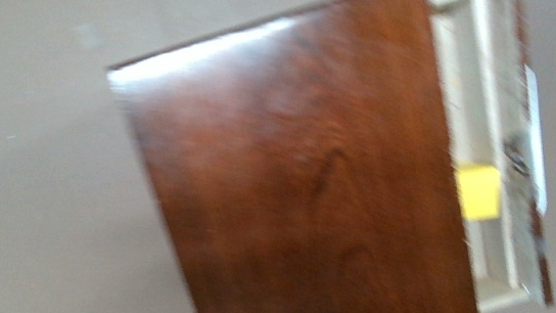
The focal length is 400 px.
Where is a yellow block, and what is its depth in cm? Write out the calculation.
Position in the image: (478, 180)
Endpoints: (478, 164), (478, 219)
Size in pixels = 219 - 164 = 55 px
Physical size ≈ 6.0 cm
Depth = focal length * physical size / size in pixels = 400 * 6.0 / 55 = 43.6 cm
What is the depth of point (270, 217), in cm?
34.3
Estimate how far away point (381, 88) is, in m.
0.321
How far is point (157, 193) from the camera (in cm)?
33.5
